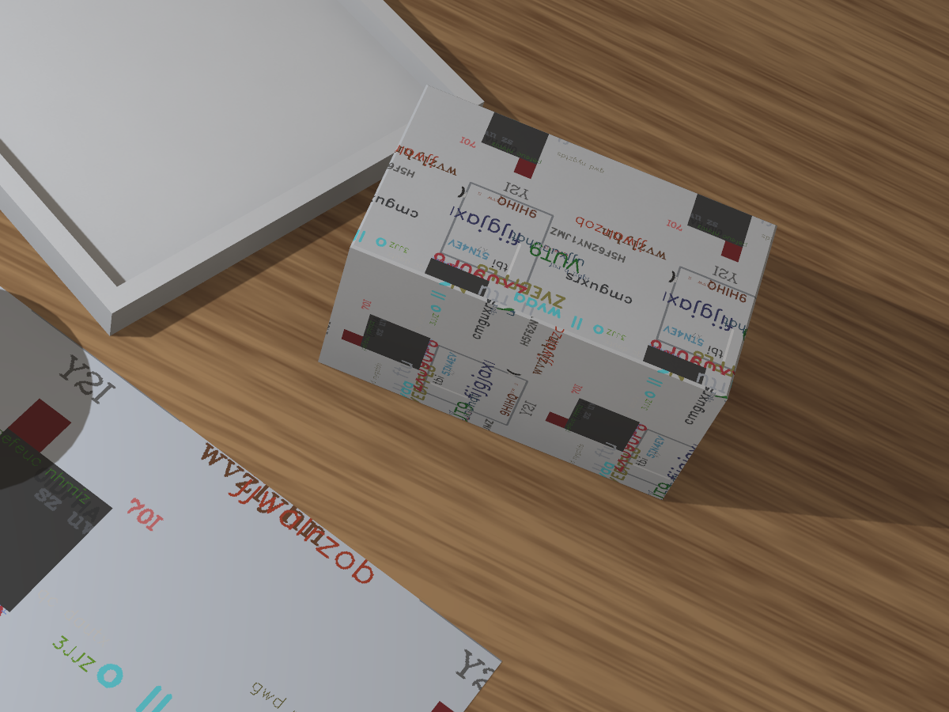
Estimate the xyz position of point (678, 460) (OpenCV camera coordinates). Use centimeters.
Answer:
(6.7, 3.4, 59.7)

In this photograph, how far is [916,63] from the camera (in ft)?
2.503

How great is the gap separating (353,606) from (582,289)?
4.84 inches

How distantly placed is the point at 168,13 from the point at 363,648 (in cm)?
26.2

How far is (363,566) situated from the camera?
581 mm

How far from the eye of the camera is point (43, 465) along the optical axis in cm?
57.5

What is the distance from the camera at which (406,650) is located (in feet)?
1.864

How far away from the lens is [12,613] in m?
0.547

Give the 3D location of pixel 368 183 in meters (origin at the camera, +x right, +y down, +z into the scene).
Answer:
(-0.039, -0.063, 0.661)

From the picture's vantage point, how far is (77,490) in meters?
0.573

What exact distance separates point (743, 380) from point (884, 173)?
0.415 feet

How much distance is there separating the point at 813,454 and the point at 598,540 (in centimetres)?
9.1

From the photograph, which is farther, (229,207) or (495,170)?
(229,207)

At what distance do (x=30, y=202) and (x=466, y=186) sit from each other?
0.489ft

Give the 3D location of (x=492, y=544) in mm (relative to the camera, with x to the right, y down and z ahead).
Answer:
(6, 62, 595)

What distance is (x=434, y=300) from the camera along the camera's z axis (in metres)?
0.570

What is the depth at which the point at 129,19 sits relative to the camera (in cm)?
67.7

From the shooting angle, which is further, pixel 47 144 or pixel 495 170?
pixel 47 144

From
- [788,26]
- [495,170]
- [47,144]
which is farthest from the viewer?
[788,26]

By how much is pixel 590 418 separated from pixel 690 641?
8.0 centimetres

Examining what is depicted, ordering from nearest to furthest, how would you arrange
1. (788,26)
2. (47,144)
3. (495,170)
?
1. (495,170)
2. (47,144)
3. (788,26)

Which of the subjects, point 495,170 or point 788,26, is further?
point 788,26

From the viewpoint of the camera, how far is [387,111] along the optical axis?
0.681m
